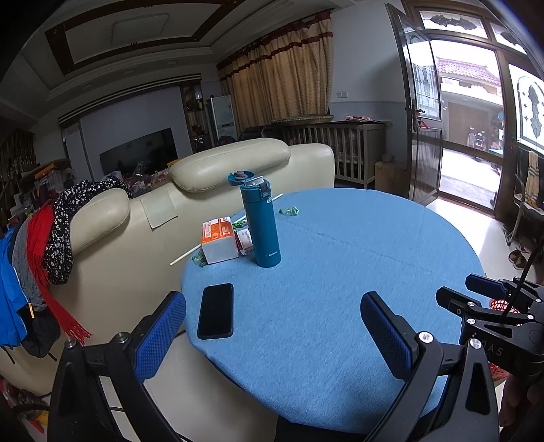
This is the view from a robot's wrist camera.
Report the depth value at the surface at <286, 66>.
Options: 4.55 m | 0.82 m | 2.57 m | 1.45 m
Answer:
2.57 m
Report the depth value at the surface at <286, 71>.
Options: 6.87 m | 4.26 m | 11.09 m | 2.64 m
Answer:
2.64 m
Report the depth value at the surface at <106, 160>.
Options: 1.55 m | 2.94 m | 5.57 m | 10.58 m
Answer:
2.94 m
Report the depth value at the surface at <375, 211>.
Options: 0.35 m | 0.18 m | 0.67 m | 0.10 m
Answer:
0.67 m
